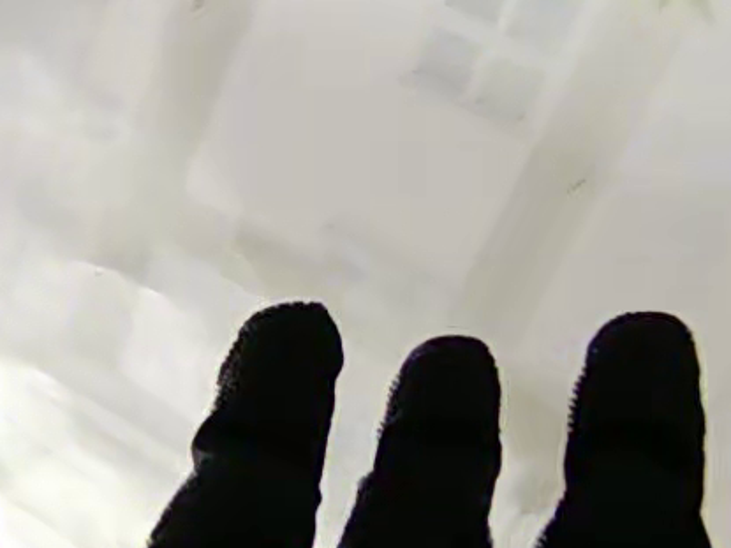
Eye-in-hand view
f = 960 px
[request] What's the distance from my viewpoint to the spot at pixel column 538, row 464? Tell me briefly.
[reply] Close to 65.5 cm.
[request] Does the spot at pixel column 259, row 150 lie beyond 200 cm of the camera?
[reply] no
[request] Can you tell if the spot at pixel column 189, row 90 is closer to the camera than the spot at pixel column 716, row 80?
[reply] no
